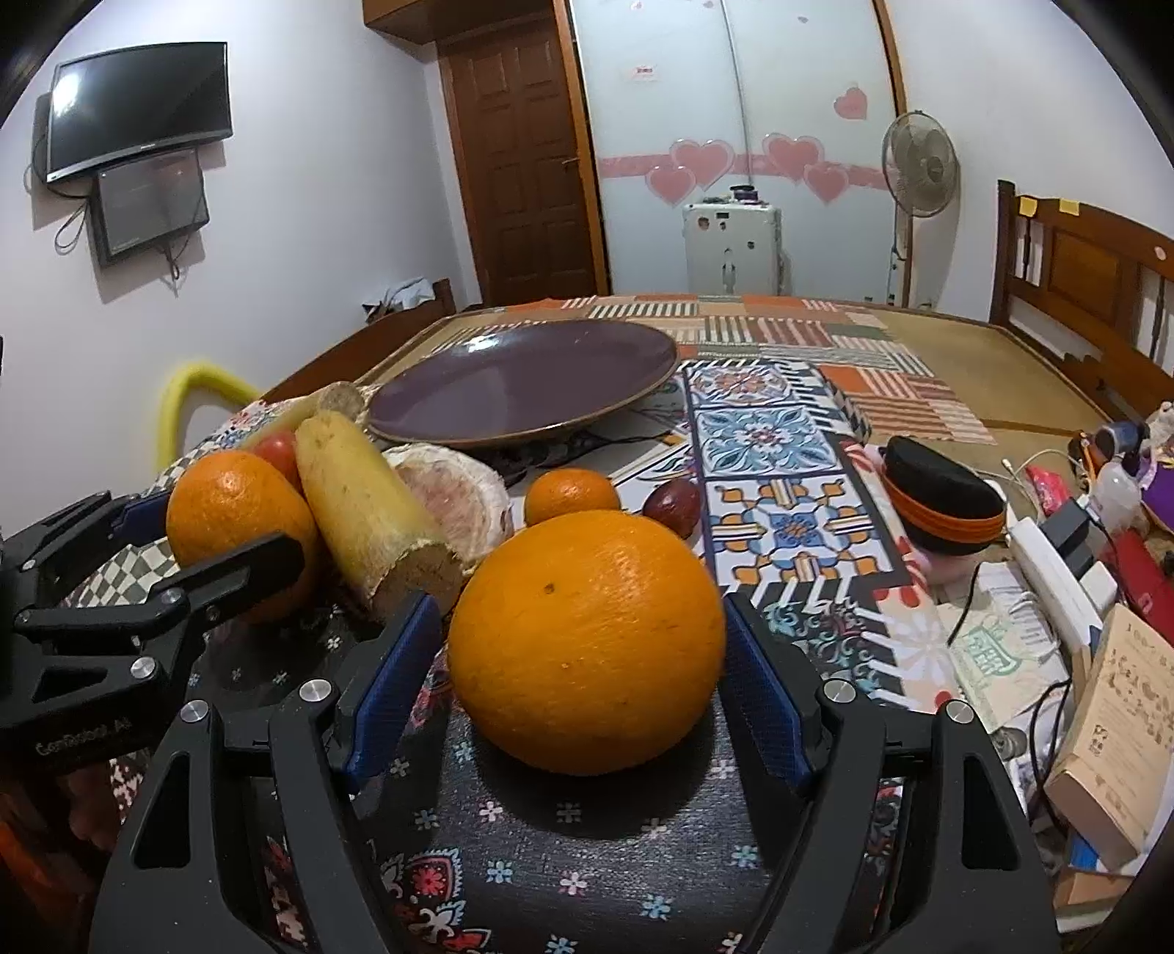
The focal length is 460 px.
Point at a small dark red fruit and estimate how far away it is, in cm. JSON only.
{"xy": [672, 505], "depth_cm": 15.8}
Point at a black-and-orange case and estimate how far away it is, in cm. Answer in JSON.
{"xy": [938, 500], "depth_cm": 27.7}
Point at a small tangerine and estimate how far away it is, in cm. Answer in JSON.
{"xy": [573, 495], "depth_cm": 15.3}
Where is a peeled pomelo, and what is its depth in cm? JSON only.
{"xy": [456, 492], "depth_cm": 16.9}
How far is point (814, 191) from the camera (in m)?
1.496
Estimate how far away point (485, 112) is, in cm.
201.9
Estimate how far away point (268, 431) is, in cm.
22.1
